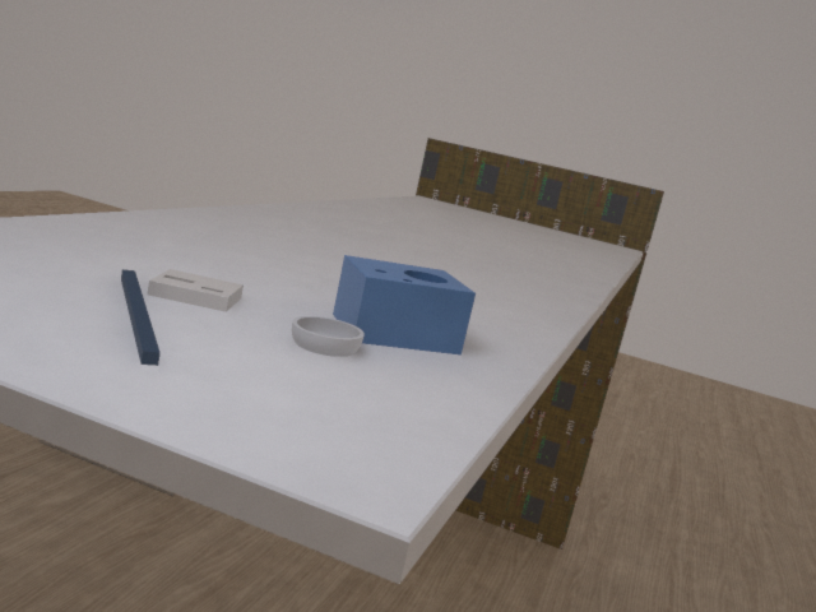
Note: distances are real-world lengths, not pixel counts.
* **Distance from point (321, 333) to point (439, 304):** 12 centimeters
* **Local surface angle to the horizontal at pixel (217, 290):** 3°
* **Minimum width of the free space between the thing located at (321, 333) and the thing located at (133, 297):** 13 centimeters
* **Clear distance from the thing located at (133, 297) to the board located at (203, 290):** 1 centimeter
